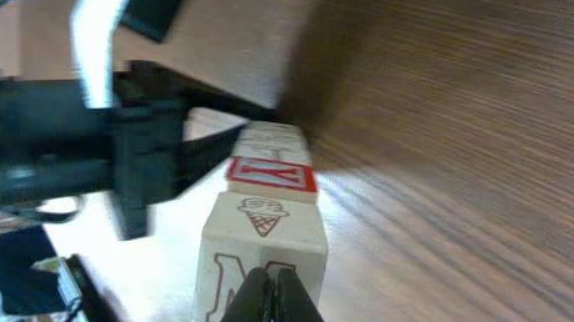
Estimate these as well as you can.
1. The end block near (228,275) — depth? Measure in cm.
around 9.6 centimeters
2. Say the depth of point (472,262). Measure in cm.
around 17.7 centimeters
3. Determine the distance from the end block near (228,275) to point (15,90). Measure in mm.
around 139 millimeters
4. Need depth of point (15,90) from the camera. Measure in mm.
around 169 millimeters
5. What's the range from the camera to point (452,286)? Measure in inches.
around 7.3 inches
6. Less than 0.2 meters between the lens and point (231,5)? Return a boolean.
false
